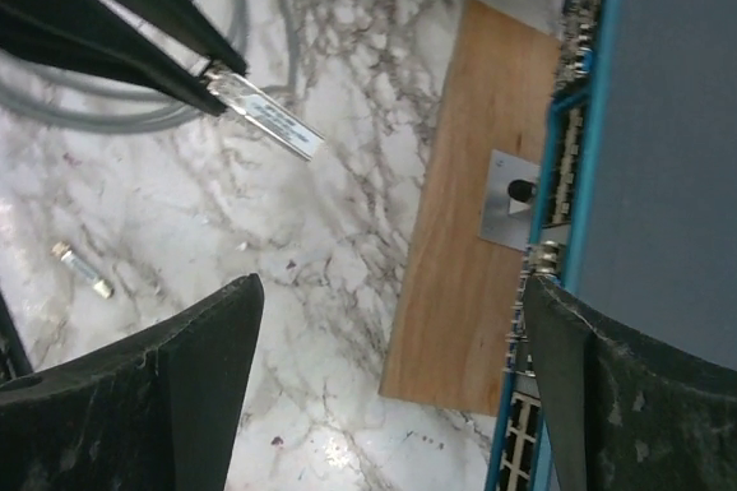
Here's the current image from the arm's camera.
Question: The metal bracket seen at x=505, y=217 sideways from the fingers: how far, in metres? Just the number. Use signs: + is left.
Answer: -0.106

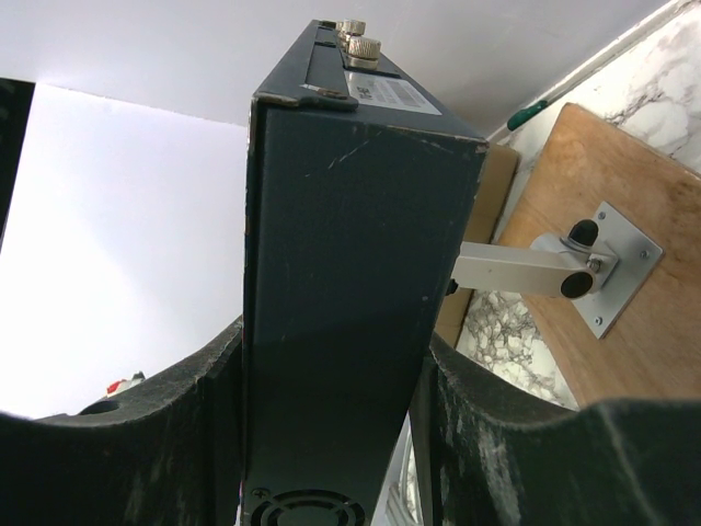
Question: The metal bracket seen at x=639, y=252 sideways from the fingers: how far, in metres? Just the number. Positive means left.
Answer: -0.256

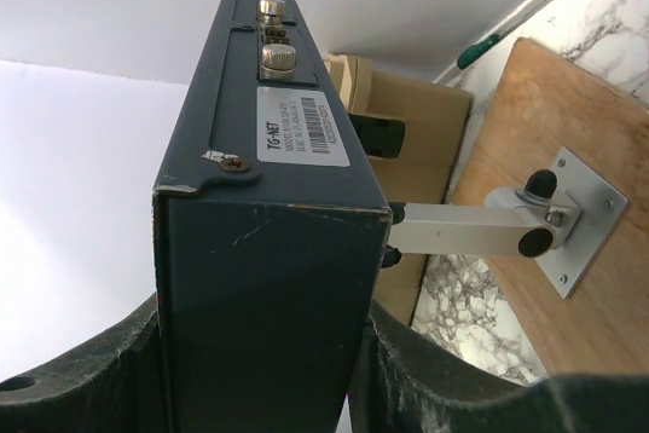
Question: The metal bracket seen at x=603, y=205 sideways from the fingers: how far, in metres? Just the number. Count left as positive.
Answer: -0.257

